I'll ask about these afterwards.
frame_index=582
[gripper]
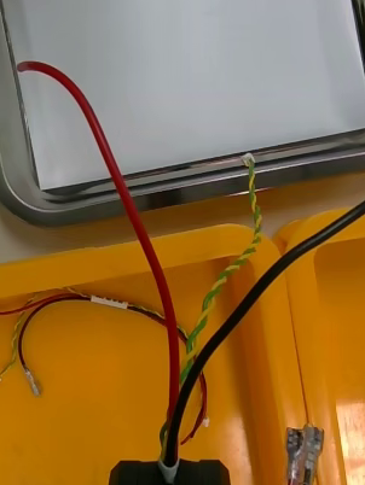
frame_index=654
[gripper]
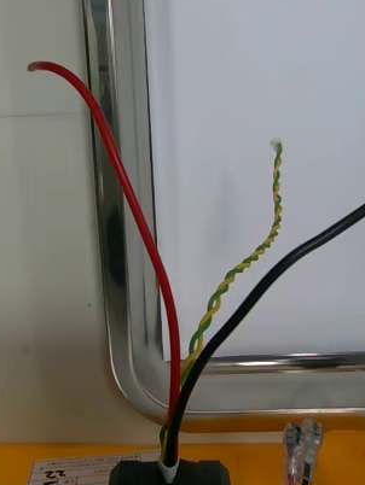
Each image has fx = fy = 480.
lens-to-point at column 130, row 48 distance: 0.208 metres
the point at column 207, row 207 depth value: 0.231 metres
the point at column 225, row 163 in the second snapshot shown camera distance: 0.226 metres
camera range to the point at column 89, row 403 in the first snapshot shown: 0.307 metres
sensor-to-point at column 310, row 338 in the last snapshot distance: 0.245 metres
